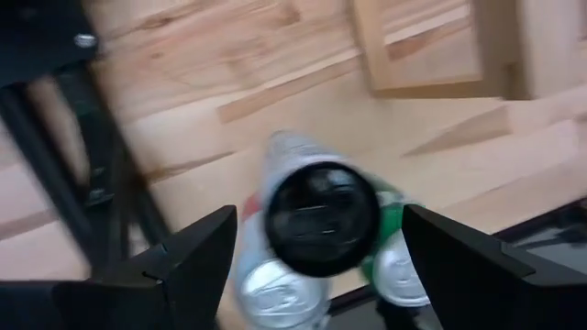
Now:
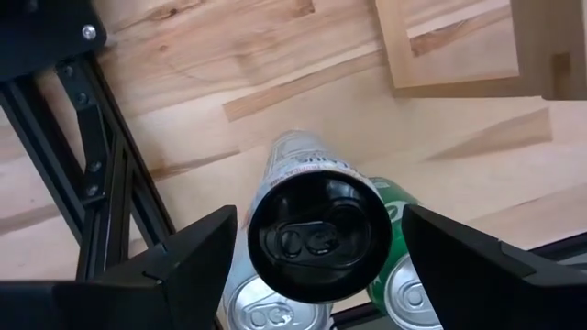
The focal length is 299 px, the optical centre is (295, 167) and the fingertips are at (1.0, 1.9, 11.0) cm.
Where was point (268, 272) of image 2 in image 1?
[280, 251]
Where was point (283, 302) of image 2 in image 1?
[288, 285]
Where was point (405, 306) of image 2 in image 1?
[393, 282]
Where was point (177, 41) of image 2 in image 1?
[171, 49]
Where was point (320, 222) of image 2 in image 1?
[323, 206]
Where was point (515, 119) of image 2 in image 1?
[480, 116]
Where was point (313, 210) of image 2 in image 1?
[317, 196]
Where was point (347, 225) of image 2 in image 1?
[347, 208]
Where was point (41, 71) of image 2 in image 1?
[36, 78]
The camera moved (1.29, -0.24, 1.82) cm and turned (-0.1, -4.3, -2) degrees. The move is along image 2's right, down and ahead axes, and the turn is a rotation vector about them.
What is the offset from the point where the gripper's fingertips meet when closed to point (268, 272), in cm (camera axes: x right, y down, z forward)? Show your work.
Match in image 1: (280, 251)
Lens distortion: small
Without the rotation = (280, 251) rotated by (0.1, 4.3, 2) degrees = (300, 250)
Disparity in x = 300 - 268 = 32 px
Pixels from centre = 300 - 295 = 5 px
Depth = (focal length * move right - pixels from centre * move ahead) / disparity = (299 * 1.29 - 5 * 1.82) / 32 = (385.71 - 9.1) / 32 = 376.61 / 32 = 11.8 cm
Right of the camera = (x - centre x) * depth / focal length = (268 - 295) * 11.8 / 299 = -1.1 cm
Down from the camera = (y - centre y) * depth / focal length = (272 - 167) * 11.8 / 299 = 4.1 cm
From the fingertips = (right, down, depth) - fingertips = (-1.1, 4.1, 11.8) - (1.0, 1.9, 11.0) = (-2.1, 2.2, 0.8) cm
Would the fingertips close on that exact spot? no
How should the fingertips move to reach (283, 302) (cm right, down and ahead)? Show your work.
Match in image 1: (288, 285)
Lens distortion: small
Without the rotation = (288, 285) rotated by (0.1, 4.3, 2) degrees = (306, 285)
Disparity in x = 306 - 283 = 23 px
Pixels from centre = 306 - 295 = 11 px
Depth = (focal length * move right - pixels from centre * move ahead) / disparity = (299 * 1.29 - 11 * 1.82) / 23 = (385.71 - 20.02) / 23 = 365.69 / 23 = 15.9 cm
Right of the camera = (x - centre x) * depth / focal length = (283 - 295) * 15.9 / 299 = -0.6 cm
Down from the camera = (y - centre y) * depth / focal length = (302 - 167) * 15.9 / 299 = 7.2 cm
From the fingertips = (right, down, depth) - fingertips = (-0.6, 7.2, 15.9) - (1.0, 1.9, 11.0) = (-1.6, 5.3, 4.9) cm
Would the fingertips close on that exact spot? no
